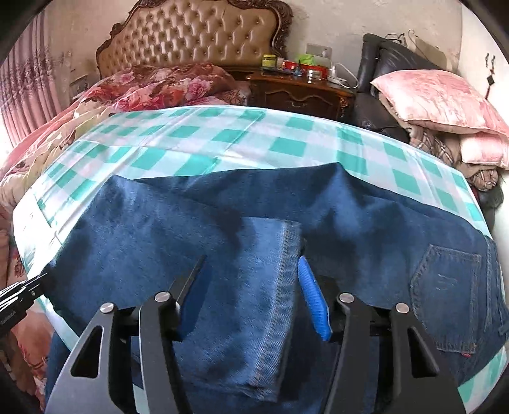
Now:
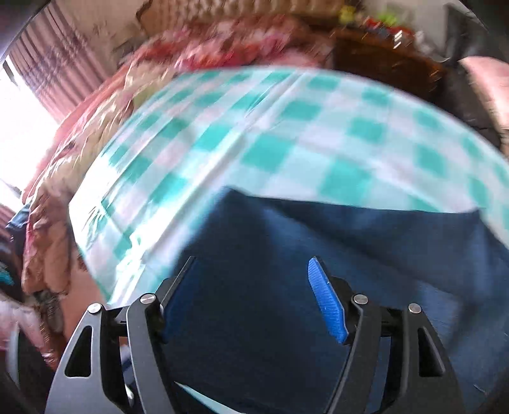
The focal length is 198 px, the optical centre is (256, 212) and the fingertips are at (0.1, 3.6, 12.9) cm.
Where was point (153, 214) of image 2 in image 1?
[69, 205]
